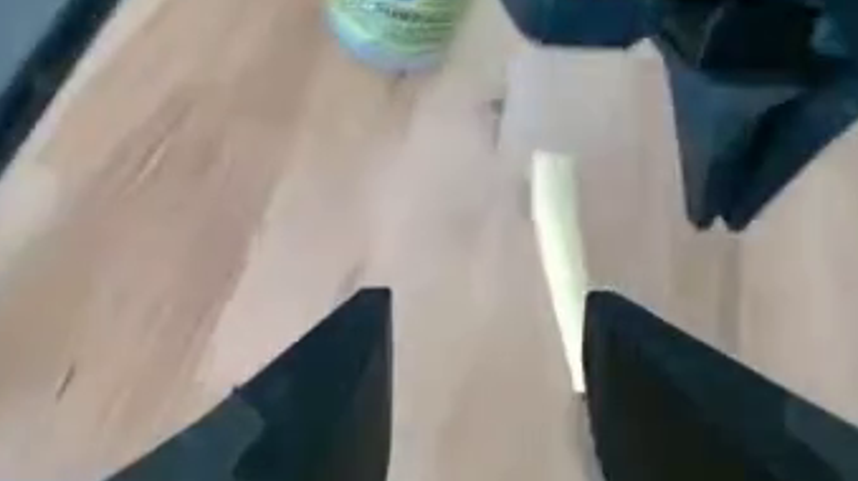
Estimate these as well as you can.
Does aligning the hand with the blade at (553, 244) involve moving right? True or false?
True.
